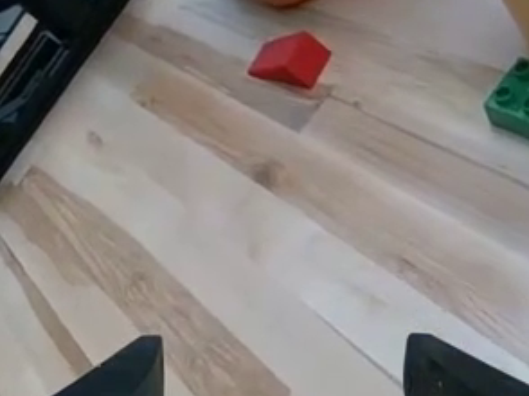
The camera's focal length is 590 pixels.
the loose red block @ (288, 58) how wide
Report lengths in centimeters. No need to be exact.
4 cm.

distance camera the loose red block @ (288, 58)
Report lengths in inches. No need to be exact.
16 in.

